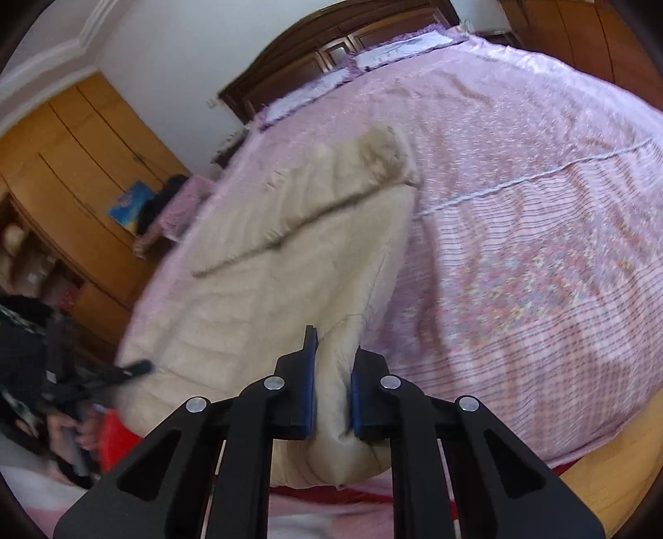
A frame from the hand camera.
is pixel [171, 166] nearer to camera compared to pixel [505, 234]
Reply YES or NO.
NO
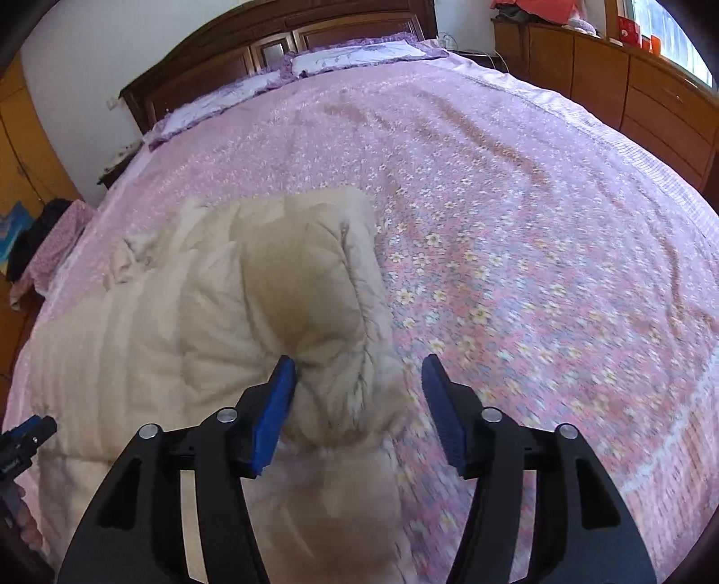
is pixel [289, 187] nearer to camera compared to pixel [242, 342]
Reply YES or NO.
NO
